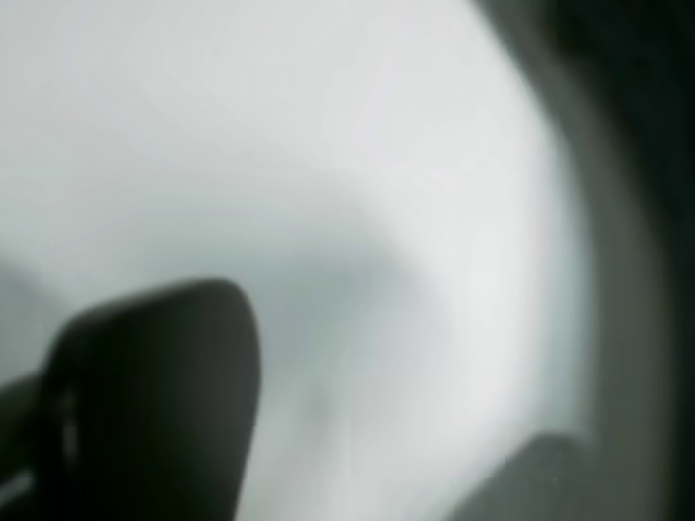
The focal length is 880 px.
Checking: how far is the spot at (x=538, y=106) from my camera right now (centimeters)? approx. 18 cm
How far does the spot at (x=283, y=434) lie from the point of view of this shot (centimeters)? approx. 16 cm
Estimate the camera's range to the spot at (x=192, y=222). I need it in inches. approx. 7 in
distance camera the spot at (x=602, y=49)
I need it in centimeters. approx. 17 cm
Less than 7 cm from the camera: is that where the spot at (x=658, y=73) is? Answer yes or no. no
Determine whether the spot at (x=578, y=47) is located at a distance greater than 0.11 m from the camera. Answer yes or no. yes
